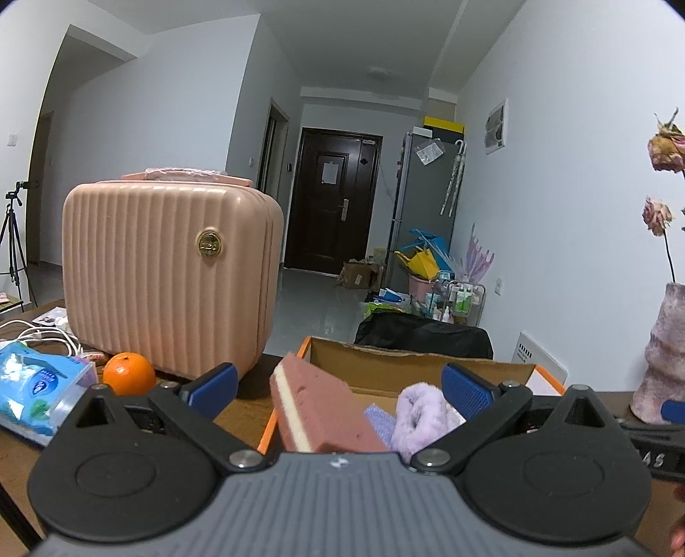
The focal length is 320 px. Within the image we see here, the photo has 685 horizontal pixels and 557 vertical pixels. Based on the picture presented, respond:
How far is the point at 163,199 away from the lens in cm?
29.6

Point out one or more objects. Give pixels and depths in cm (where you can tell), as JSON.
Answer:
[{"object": "wipes pack", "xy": [39, 390]}, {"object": "whole pink case", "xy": [171, 274], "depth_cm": 31.5}, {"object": "lilac fluffy cloth", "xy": [418, 411], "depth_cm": 25.3}, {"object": "pink sponge block", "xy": [317, 407], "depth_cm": 20.4}]

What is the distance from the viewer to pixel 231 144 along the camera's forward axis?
2384mm

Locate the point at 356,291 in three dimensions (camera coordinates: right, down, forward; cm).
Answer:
(19.6, 6.3, 400.6)

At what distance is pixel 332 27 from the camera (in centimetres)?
228.5

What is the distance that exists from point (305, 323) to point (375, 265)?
6.209 feet

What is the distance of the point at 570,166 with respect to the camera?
1.009 m

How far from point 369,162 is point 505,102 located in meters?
2.937

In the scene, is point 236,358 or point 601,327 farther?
point 601,327

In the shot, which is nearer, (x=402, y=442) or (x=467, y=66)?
(x=402, y=442)

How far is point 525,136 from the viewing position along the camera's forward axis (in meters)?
1.423

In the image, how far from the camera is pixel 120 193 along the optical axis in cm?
29.6

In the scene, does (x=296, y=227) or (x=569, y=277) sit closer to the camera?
(x=569, y=277)

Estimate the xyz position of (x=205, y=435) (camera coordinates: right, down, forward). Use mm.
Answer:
(-33, 36, 67)

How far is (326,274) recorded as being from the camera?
4792 millimetres

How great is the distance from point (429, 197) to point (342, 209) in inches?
80.19

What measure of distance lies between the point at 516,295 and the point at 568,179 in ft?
2.132

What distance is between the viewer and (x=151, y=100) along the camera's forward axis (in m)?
2.247
